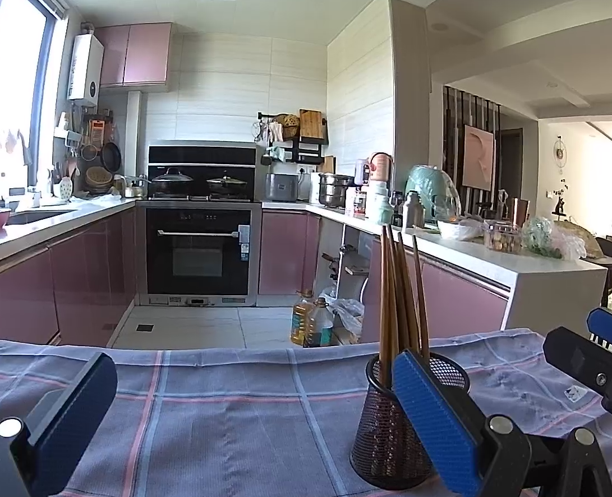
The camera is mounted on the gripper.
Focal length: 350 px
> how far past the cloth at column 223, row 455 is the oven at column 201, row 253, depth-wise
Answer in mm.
~2152 mm
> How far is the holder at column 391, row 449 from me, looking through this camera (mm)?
~239 mm
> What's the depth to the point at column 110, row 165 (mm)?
~2476 mm
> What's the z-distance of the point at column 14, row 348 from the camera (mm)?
~323 mm
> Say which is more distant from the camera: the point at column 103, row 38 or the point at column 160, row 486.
The point at column 103, row 38
